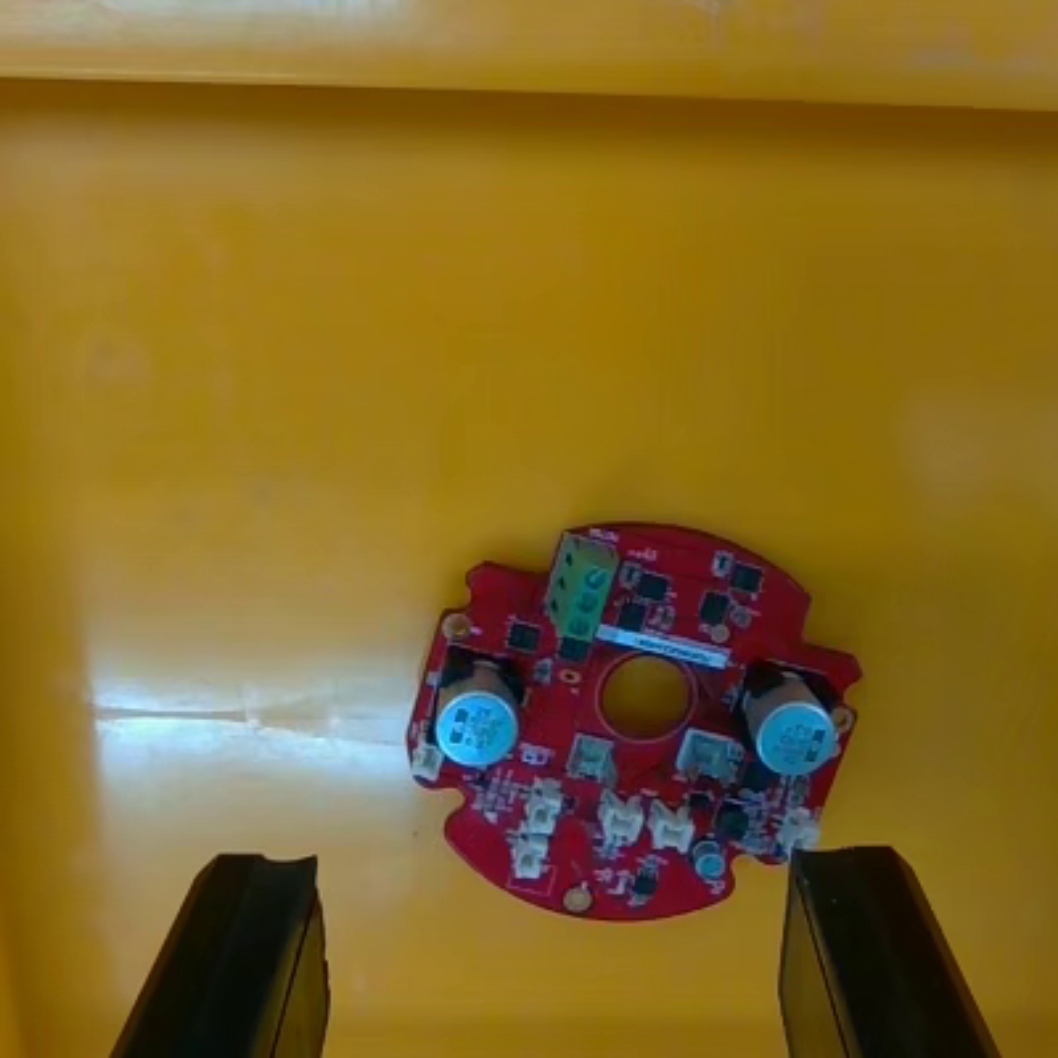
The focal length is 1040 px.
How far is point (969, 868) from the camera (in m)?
0.25
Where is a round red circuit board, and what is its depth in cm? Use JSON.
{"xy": [630, 723], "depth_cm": 22.2}
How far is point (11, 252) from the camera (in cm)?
19.0
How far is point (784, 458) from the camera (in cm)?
20.7
